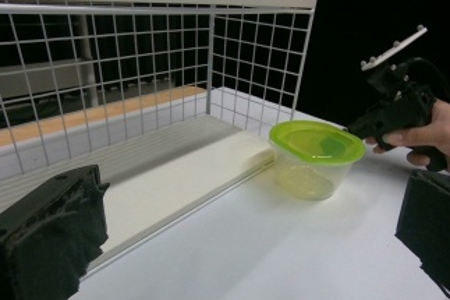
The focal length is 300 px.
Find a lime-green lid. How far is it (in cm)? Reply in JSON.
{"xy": [315, 141], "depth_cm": 38.1}
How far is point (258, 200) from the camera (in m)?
0.34
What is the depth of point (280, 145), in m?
0.33
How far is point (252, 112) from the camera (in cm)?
55.8
